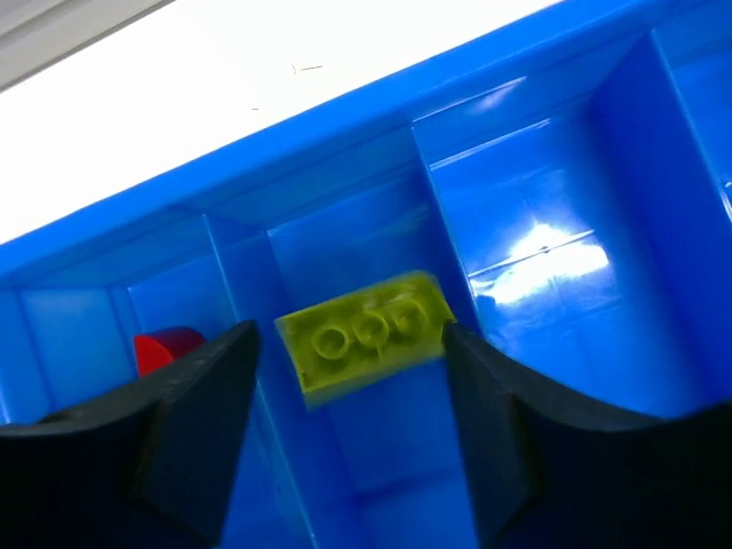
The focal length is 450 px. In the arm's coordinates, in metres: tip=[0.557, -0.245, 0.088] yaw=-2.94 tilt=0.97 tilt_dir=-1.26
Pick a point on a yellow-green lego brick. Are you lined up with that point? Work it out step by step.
Yellow-green lego brick: at (347, 342)
Going straight down, the gripper lands at: (353, 330)
Offset right in the picture ≈ -0.002 m
Offset up in the picture ≈ -0.004 m
Picture right, in the arm's axes = (cos(yaw), sin(yaw)) = (cos(-2.94), sin(-2.94)) = (-0.980, -0.200)
Picture up, in the arm's axes = (-sin(yaw), cos(yaw)) = (0.200, -0.980)
Move = offset right · picture right + offset up · picture up = -0.002 · (-0.980, -0.200) + (-0.004) · (0.200, -0.980) = (0.001, 0.004) m
Target = tip + move = (0.557, -0.245) + (0.001, 0.004) = (0.558, -0.241) m
Distance to move = √(0.001² + 0.004²) = 0.004 m
Lined up (within 0.02 m)? 0.004 < 0.02, so yes
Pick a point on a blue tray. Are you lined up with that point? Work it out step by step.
Blue tray: at (542, 166)
Going straight down, the gripper lands at: (353, 330)
Offset right in the picture ≈ 0.077 m
Offset up in the picture ≈ 0.070 m
Picture right, in the arm's axes = (cos(yaw), sin(yaw)) = (cos(-2.94), sin(-2.94)) = (-0.980, -0.200)
Picture up, in the arm's axes = (-sin(yaw), cos(yaw)) = (0.200, -0.980)
Move = offset right · picture right + offset up · picture up = 0.077 · (-0.980, -0.200) + 0.070 · (0.200, -0.980) = (-0.061, -0.084) m
Target = tip + move = (0.557, -0.245) + (-0.061, -0.084) = (0.496, -0.329) m
Distance to move = √((-0.061)² + (-0.084)²) = 0.104 m
Lined up (within 0.02 m)? 0.104 ≥ 0.02, so no
